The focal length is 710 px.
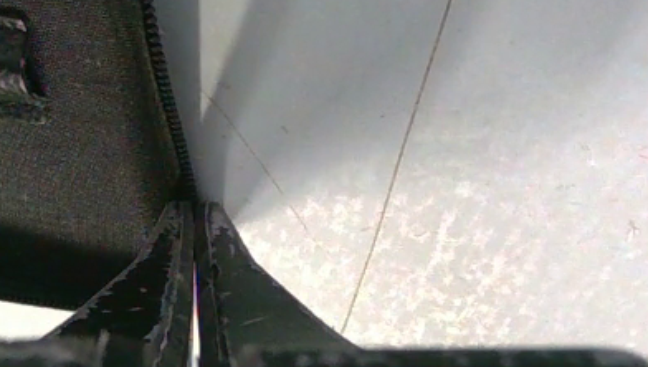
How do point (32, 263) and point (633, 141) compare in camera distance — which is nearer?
point (633, 141)

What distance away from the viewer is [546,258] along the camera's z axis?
13.7 cm

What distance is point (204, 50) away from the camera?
0.124 metres

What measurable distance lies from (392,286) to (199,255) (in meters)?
0.052

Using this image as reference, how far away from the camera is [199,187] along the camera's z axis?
0.145m

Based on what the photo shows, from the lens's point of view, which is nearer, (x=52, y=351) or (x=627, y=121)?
(x=52, y=351)

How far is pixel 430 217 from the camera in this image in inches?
5.37

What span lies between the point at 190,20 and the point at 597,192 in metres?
0.073

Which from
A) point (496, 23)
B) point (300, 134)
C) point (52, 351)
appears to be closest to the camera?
point (52, 351)

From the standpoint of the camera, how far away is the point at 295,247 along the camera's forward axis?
0.490 ft

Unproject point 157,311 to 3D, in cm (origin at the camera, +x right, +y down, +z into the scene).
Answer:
(-2.1, 1.6, 8.7)

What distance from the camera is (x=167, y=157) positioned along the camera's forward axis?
0.442ft

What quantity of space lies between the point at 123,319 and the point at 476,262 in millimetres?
77

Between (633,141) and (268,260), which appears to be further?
(268,260)

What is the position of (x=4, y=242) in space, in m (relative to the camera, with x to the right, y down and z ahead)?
(-0.076, 0.014, 0.159)

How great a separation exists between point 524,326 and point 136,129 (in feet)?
0.277

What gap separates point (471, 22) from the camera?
111mm

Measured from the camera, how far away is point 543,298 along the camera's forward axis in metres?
0.143

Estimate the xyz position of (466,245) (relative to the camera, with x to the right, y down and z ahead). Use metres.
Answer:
(0.025, 0.011, 0.139)

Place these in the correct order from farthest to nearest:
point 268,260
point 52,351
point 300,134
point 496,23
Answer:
point 268,260
point 300,134
point 496,23
point 52,351

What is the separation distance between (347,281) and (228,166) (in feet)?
0.116

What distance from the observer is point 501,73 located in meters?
0.116
